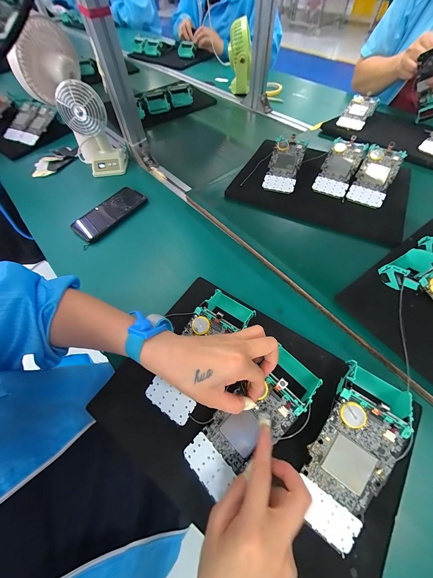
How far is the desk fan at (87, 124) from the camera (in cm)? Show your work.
Opposite edges: (67, 80), (115, 175)
Actual span ~ 24.0 cm
Span in the image = sqrt((115 - 67)**2 + (175 - 80)**2) = 106 px
Focal length ~ 220 px
Depth = focal length * actual span / span in the image = 220 * 24.0 / 106 = 49.8 cm
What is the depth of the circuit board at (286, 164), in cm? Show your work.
Opposite edges: (293, 134), (275, 192)
Actual span ~ 13.3 cm
Span in the image = sqrt((293 - 275)**2 + (192 - 134)**2) = 61 px
Depth = focal length * actual span / span in the image = 220 * 13.3 / 61 = 48.0 cm
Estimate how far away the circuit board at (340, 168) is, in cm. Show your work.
Opposite edges: (353, 141), (326, 195)
Actual span ~ 12.8 cm
Span in the image = sqrt((353 - 326)**2 + (195 - 141)**2) = 60 px
Depth = focal length * actual span / span in the image = 220 * 12.8 / 60 = 46.9 cm
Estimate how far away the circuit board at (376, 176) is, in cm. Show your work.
Opposite edges: (393, 143), (361, 205)
Actual span ~ 14.1 cm
Span in the image = sqrt((393 - 361)**2 + (205 - 143)**2) = 70 px
Depth = focal length * actual span / span in the image = 220 * 14.1 / 70 = 44.3 cm
